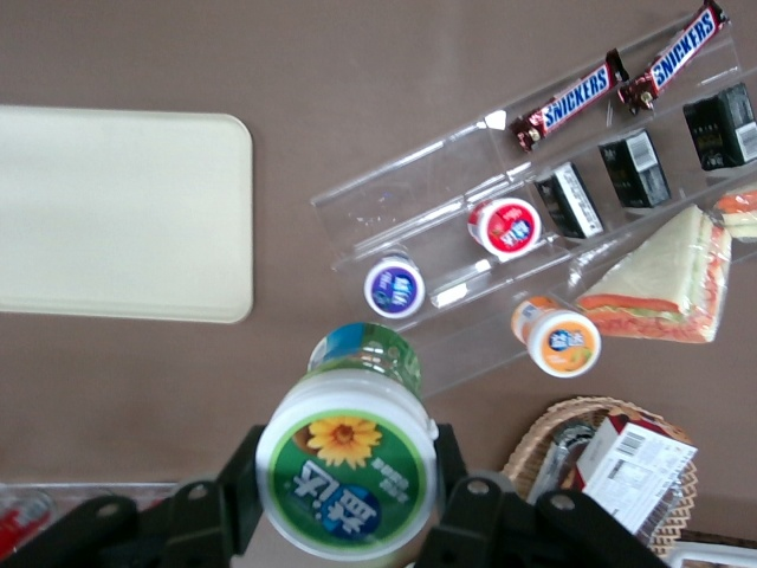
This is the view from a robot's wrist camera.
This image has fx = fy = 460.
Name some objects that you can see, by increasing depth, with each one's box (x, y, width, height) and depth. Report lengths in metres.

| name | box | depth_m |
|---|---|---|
| small white round container | [255, 323, 183, 239] | 0.129 |
| wrapped sandwich | [577, 206, 154, 137] | 0.353 |
| small white round container | [512, 297, 89, 82] | 0.367 |
| small white round container | [468, 198, 75, 64] | 0.416 |
| small white round container | [363, 252, 63, 68] | 0.426 |
| small black box | [684, 83, 73, 87] | 0.429 |
| small black box | [600, 130, 71, 78] | 0.436 |
| small black box | [535, 162, 68, 76] | 0.437 |
| white and red box | [570, 407, 127, 127] | 0.499 |
| chocolate bar | [619, 0, 110, 114] | 0.513 |
| chocolate bar | [510, 50, 118, 101] | 0.520 |
| clear plastic display rack | [312, 25, 445, 371] | 0.577 |
| wicker basket | [503, 398, 194, 159] | 0.585 |
| white plastic tray | [0, 106, 253, 217] | 0.592 |

